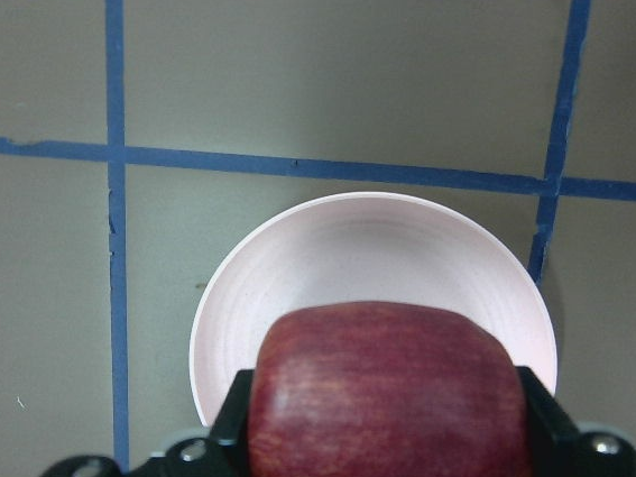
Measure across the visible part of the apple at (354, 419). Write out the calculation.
Physical size ≈ 6.7 cm
Edges: (248, 419), (525, 419)
Size in pixels = 525 − 248 = 277 px
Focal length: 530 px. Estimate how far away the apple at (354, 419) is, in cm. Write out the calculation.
Depth = focal length × physical size / size in pixels = 530 × 6.7 / 277 = 12.8 cm
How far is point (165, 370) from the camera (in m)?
0.323
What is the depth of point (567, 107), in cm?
27.1
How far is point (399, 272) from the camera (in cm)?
29.2
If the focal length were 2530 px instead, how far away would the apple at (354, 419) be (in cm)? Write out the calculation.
Depth = focal length × physical size / size in pixels = 2530 × 6.7 / 277 = 61.2 cm
